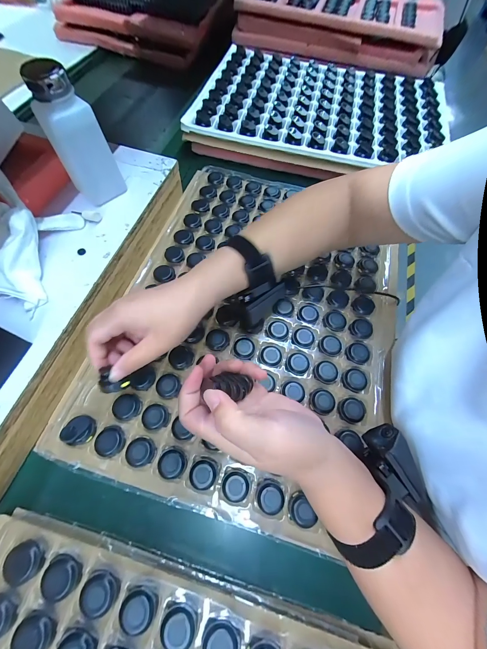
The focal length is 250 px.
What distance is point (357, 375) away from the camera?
318 mm

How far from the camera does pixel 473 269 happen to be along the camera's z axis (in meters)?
0.233

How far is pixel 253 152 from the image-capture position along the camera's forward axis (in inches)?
18.87

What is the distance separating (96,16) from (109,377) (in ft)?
3.123

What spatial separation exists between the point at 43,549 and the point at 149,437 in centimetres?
11.9

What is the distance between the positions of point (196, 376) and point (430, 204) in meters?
0.264

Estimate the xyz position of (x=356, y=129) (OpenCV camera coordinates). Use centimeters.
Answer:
(21.9, -37.7, 48.9)

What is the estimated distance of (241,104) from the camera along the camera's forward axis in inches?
20.25

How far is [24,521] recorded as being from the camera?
238 mm

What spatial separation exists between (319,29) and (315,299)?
670 millimetres

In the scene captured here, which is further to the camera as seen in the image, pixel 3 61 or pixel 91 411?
pixel 3 61

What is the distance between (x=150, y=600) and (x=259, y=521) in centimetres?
10.9

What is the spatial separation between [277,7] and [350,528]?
3.121ft

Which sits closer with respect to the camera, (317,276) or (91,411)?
(91,411)

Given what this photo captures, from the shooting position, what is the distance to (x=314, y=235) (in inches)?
11.27

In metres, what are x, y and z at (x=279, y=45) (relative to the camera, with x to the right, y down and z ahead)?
(0.089, -0.694, 0.630)

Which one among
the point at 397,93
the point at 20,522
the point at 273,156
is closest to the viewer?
the point at 20,522

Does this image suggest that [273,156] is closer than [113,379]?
No

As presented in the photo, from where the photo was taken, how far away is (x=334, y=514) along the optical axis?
7.57 inches

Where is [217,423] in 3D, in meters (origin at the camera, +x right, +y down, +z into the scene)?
(-0.017, 0.065, 0.166)

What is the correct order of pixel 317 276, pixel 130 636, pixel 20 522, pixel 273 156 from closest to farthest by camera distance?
pixel 130 636 → pixel 20 522 → pixel 317 276 → pixel 273 156

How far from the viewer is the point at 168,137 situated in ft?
1.781

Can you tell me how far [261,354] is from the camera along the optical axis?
12.93 inches
